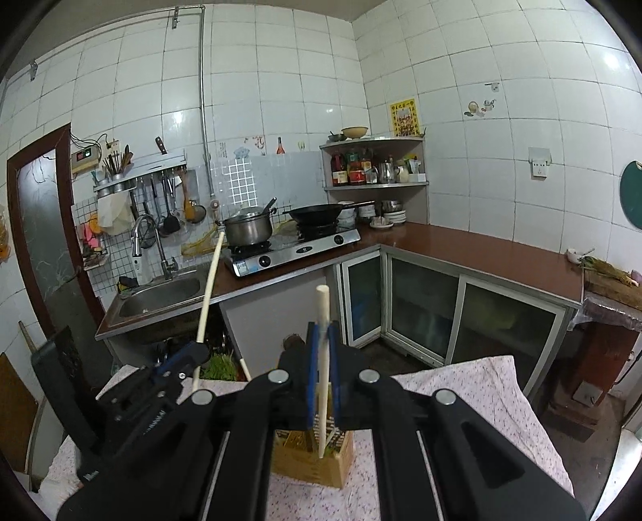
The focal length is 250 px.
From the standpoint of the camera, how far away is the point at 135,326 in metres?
0.77

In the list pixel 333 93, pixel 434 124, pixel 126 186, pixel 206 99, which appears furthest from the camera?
pixel 333 93

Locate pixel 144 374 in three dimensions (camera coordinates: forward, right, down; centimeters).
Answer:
(16.7, -16.2, 10.4)

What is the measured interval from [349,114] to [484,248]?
1.43m

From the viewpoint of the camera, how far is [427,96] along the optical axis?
1331mm

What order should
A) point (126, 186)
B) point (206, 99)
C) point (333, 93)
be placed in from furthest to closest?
point (333, 93)
point (206, 99)
point (126, 186)

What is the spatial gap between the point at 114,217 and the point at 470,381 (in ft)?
5.16

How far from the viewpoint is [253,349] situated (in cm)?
115.2

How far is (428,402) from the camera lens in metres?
0.07

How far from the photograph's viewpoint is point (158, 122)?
1.07 meters

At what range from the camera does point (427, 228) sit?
1606 mm

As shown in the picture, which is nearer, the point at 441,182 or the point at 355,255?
the point at 355,255

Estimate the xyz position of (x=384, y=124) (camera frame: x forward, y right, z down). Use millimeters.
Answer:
(1740, 513, -1099)

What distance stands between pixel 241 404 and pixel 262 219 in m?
1.17

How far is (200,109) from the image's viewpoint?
1188 millimetres

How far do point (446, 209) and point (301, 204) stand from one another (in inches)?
40.35

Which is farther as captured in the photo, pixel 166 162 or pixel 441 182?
pixel 441 182

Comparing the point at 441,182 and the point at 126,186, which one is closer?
the point at 126,186

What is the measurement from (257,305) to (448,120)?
5.265ft

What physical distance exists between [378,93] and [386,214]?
3.406 feet

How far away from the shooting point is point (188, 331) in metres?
0.99

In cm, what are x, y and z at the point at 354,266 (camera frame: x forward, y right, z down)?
(132.8, 18.1, 3.0)

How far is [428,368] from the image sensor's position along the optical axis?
1315 millimetres
